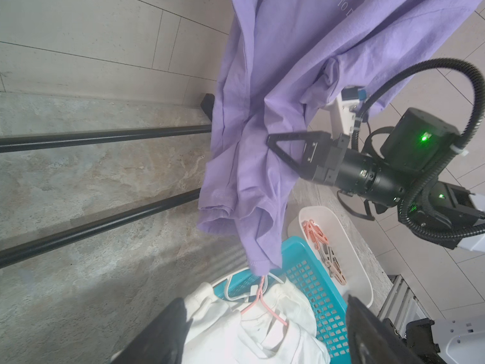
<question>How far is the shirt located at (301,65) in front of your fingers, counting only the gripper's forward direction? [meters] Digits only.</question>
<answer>0.230</answer>
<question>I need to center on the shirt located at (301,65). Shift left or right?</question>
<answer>right</answer>
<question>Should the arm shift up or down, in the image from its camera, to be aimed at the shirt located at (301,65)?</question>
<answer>up</answer>
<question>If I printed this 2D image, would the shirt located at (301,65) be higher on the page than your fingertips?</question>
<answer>yes</answer>
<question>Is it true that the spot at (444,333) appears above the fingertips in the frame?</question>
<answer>no</answer>
